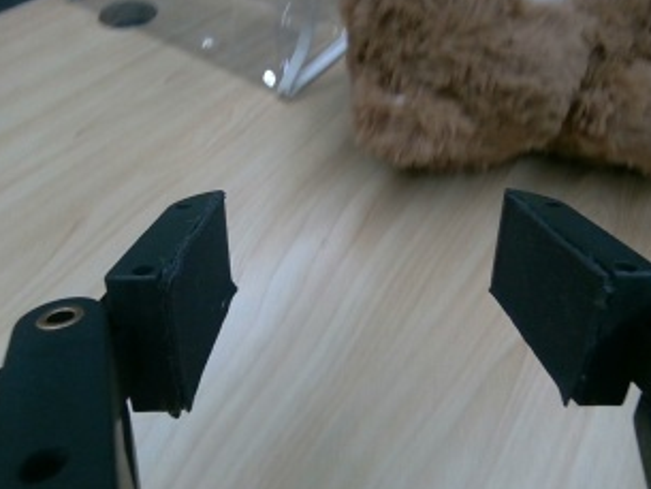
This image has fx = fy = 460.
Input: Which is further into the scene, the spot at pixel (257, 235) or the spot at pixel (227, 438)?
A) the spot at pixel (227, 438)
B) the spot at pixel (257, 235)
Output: B) the spot at pixel (257, 235)
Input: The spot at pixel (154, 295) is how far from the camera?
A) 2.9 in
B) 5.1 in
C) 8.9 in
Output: A) 2.9 in
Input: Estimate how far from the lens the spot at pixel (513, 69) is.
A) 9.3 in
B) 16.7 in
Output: A) 9.3 in
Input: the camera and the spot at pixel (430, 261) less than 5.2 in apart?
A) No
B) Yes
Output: A) No
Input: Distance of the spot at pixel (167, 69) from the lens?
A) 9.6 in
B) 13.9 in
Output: B) 13.9 in
